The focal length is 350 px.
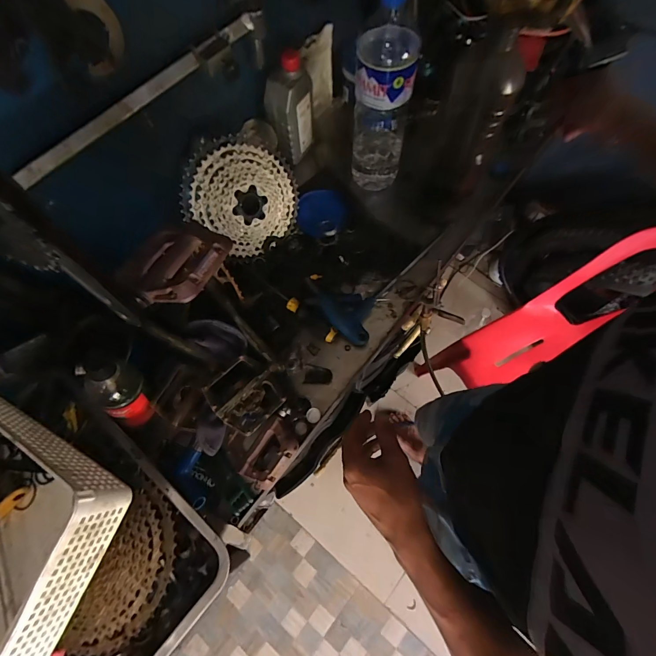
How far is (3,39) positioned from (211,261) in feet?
0.90

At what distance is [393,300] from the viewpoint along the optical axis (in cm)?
61.0

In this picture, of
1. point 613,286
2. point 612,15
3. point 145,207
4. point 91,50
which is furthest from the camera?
point 613,286

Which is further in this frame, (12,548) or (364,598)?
(364,598)

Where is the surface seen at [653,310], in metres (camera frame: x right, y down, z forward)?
(0.235, -0.013, 0.254)

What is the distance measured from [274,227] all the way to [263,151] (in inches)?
4.72

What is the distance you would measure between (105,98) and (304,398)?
1.537 ft

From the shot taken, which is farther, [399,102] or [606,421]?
[399,102]

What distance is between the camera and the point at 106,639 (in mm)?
398

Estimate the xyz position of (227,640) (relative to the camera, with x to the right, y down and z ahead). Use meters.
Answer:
(-0.328, 1.019, 1.144)

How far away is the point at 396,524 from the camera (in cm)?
35.5

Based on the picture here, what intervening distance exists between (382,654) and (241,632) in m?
0.46

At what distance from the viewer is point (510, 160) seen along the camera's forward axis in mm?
692

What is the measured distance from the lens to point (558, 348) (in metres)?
1.02

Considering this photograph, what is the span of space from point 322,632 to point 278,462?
3.415ft

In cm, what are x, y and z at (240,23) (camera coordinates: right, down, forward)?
(-12.1, -42.1, 48.6)

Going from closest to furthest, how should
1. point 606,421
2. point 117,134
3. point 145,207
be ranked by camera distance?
point 606,421 → point 117,134 → point 145,207

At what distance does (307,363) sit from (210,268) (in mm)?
284

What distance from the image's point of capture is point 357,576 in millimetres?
1210

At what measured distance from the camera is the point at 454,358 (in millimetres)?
1055

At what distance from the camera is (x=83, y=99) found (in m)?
0.40

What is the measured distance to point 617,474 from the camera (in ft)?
0.67

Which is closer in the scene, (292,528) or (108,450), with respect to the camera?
(108,450)
